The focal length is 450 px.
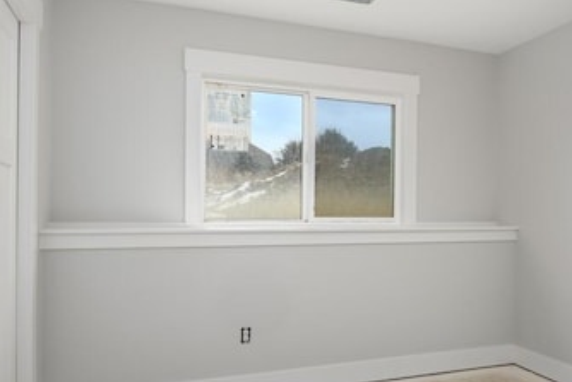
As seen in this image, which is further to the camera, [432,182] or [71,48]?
[432,182]

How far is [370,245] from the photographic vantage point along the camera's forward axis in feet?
10.1

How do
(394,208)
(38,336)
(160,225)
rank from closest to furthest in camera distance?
1. (38,336)
2. (160,225)
3. (394,208)

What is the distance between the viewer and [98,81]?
2.73m

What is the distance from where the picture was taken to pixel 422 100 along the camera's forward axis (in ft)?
11.3

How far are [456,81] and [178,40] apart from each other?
84.5 inches

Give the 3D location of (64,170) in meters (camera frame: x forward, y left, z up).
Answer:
(2.66, 1.29, 0.11)

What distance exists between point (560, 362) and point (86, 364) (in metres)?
3.07

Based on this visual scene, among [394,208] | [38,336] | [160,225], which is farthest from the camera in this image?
[394,208]

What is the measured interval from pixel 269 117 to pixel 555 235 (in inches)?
86.2

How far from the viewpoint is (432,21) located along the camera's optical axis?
10.1 feet

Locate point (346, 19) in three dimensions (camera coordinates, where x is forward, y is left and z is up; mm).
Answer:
(3050, -416, 1146)

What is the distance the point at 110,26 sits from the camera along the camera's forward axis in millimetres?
2766

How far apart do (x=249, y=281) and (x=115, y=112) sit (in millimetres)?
1315

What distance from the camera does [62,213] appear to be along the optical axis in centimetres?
264

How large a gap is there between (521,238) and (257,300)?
2.11m

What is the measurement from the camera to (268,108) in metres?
3.14

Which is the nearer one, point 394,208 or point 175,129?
point 175,129

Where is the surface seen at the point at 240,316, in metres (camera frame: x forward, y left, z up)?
(2.75, 0.28, -0.79)

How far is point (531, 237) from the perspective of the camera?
3280 mm

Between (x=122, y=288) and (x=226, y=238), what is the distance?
2.15ft

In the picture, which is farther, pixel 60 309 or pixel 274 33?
pixel 274 33

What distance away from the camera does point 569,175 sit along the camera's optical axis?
118 inches
